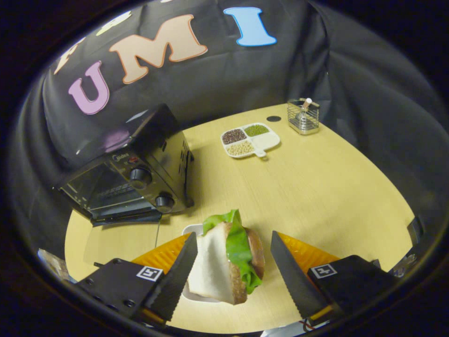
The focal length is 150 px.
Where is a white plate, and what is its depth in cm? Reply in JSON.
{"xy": [264, 141], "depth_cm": 38.6}
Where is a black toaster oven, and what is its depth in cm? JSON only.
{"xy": [127, 187], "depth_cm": 33.1}
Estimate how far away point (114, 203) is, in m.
0.30
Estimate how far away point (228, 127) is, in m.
0.50
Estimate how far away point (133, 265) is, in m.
0.06
